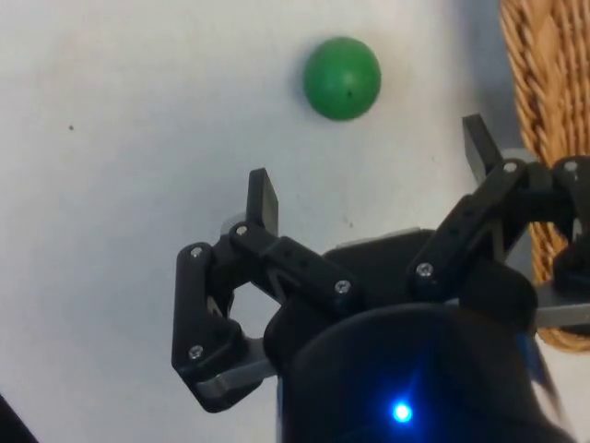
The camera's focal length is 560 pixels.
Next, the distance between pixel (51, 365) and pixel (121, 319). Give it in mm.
88
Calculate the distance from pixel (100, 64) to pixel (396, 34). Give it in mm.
171
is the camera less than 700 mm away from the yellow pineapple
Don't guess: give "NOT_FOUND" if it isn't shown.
NOT_FOUND
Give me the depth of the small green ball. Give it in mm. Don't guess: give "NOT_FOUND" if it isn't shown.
294
